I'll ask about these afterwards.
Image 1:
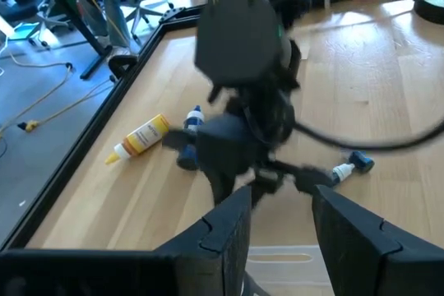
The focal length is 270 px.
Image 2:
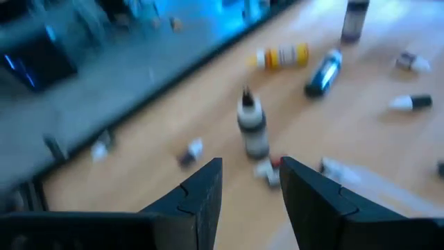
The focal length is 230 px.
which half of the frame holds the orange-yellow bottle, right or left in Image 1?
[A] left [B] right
[A]
